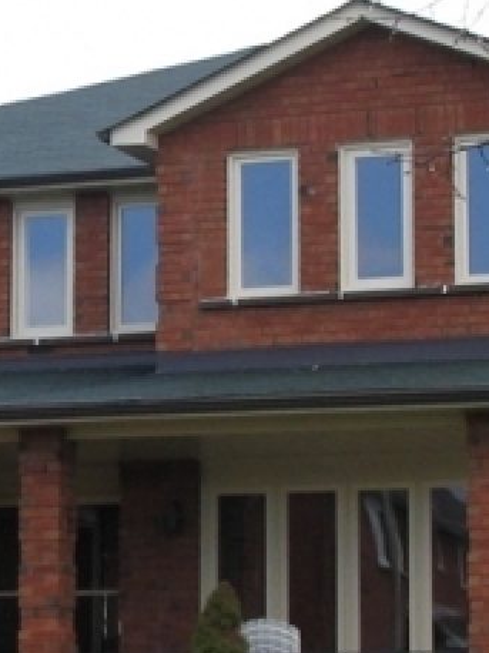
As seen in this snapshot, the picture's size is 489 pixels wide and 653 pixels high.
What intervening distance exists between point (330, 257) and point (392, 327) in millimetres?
879

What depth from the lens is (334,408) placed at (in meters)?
17.3

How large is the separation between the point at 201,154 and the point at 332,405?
4150 mm

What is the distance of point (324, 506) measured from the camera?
20206 mm

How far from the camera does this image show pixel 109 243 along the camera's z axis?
22070 millimetres

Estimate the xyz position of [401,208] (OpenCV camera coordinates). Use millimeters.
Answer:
(1391, -1044, 19884)

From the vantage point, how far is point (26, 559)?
18.4 metres

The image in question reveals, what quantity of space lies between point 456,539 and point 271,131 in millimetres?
4046

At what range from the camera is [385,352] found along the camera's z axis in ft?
64.2

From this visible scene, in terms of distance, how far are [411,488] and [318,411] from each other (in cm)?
275

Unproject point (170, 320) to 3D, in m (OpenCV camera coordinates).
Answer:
(-0.67, -0.06, 20.39)

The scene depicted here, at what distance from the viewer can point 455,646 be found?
19.6m

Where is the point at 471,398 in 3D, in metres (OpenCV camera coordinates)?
(1.70, 0.54, 16.84)

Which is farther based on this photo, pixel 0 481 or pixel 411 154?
pixel 0 481

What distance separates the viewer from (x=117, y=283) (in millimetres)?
22052

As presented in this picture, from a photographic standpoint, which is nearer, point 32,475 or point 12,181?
point 32,475

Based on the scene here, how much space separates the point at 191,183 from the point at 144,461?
2650mm

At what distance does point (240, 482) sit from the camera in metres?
20.5

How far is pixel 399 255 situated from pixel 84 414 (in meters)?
3.55

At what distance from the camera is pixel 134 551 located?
2086 centimetres

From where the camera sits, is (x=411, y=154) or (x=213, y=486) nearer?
(x=411, y=154)
